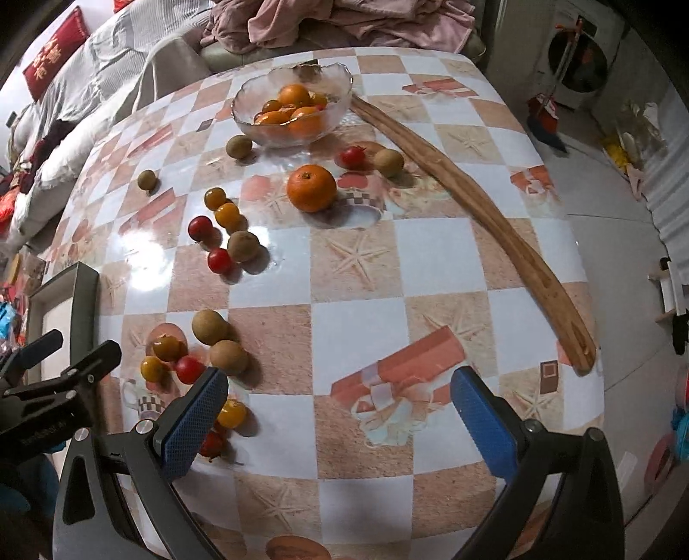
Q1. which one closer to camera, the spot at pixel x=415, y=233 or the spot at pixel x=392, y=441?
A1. The spot at pixel x=392, y=441.

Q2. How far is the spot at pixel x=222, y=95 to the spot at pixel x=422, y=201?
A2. 0.340 meters.

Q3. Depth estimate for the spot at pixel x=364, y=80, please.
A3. 0.262 meters.

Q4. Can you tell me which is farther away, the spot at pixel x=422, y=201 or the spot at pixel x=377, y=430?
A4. The spot at pixel x=422, y=201.

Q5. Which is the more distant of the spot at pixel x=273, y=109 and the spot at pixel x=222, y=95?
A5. The spot at pixel x=222, y=95.

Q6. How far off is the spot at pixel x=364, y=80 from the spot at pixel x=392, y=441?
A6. 0.392 meters.

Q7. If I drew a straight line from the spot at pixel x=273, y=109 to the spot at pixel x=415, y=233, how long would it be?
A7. 0.204 meters.

